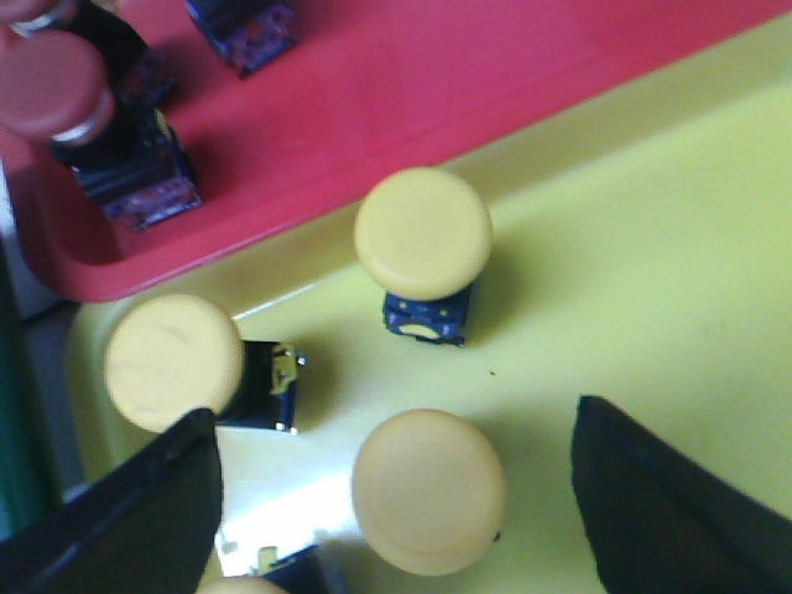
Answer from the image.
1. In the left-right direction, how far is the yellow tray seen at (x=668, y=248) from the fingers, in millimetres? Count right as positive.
103
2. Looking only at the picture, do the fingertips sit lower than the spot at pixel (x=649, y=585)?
no
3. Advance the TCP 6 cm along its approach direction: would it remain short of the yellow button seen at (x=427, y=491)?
no
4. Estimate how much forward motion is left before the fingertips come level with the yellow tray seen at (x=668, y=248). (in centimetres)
12.9
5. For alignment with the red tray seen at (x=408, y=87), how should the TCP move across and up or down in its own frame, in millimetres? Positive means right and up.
3, 57
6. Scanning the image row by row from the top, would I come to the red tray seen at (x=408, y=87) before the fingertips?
yes
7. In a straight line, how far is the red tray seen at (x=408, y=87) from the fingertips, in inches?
7.6
